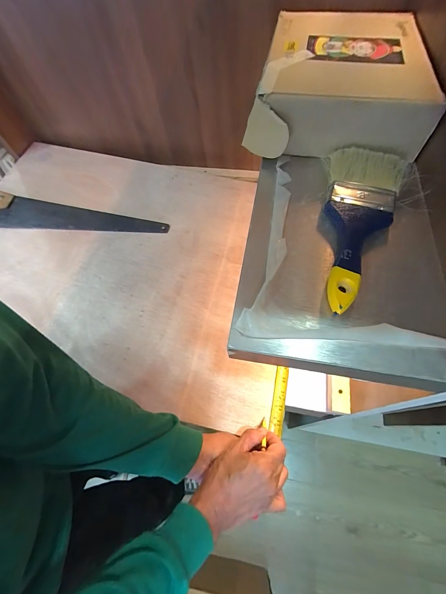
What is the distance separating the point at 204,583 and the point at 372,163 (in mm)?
1099

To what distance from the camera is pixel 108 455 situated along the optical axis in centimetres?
33.8

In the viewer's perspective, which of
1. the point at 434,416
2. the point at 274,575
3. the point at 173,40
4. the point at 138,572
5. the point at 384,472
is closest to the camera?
the point at 138,572

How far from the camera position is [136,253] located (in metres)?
0.625

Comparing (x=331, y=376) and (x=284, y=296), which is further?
(x=331, y=376)

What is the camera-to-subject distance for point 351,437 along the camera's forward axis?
3.308ft

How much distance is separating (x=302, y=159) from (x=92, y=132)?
2.272 feet

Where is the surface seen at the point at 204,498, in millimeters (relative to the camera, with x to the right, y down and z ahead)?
(-24, 257, 342)

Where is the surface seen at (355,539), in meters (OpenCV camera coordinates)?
(0.467, 0.855, 0.935)

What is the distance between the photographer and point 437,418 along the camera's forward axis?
30.42 inches

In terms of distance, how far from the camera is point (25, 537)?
313 mm

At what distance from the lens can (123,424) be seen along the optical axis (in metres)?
0.349

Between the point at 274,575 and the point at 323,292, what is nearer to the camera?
the point at 323,292

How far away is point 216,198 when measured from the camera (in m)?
0.693

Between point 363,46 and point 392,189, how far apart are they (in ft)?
0.722

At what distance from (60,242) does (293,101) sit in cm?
58.5

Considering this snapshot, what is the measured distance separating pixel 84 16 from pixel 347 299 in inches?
31.34

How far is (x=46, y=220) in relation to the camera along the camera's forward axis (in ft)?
2.136

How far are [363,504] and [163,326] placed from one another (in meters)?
1.041

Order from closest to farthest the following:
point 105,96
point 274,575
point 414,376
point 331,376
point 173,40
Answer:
point 414,376 → point 331,376 → point 173,40 → point 105,96 → point 274,575

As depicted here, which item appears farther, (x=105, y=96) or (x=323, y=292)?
(x=105, y=96)

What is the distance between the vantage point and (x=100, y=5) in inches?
21.31

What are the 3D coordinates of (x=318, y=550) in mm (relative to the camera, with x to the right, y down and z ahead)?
(331, 879, 923)
